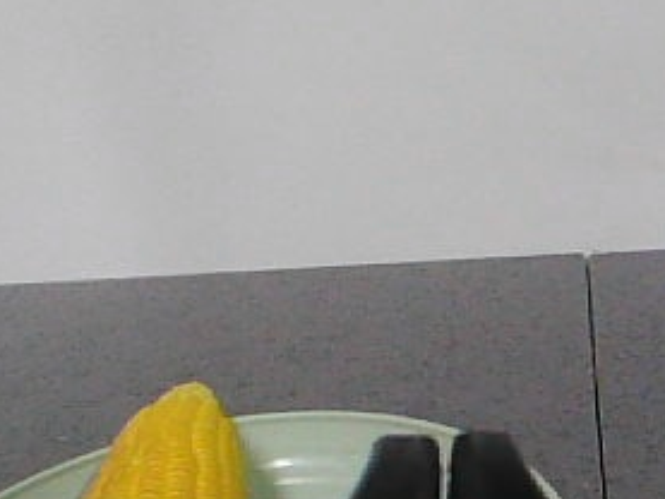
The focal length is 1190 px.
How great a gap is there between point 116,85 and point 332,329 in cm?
21.4

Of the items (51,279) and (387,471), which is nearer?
(387,471)

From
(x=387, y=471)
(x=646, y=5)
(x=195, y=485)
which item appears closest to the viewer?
(x=387, y=471)

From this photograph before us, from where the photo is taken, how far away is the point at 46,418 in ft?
1.913

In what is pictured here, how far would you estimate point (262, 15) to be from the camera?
69.1 cm

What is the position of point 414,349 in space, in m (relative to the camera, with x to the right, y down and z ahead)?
(0.042, 0.051, 0.604)

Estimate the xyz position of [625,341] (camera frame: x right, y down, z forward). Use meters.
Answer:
(0.145, 0.046, 0.581)

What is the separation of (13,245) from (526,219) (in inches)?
12.31

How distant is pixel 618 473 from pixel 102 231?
0.390 metres

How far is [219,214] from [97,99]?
0.101 metres

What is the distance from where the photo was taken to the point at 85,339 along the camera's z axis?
66.8 cm

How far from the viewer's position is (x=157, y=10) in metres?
0.707

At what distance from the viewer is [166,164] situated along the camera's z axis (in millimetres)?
747

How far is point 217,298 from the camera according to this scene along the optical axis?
696 mm

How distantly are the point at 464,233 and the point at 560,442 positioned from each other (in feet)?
0.773

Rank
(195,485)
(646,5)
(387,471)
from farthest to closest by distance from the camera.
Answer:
(646,5) > (195,485) > (387,471)

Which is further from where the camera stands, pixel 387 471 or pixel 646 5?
pixel 646 5

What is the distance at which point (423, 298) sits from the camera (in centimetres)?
66.7

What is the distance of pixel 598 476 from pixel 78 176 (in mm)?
412

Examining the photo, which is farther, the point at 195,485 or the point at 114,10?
the point at 114,10

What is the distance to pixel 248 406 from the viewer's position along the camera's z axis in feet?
1.847

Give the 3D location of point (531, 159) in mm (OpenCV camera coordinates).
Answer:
(118, -53, 695)

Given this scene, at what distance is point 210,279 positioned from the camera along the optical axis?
0.734 meters
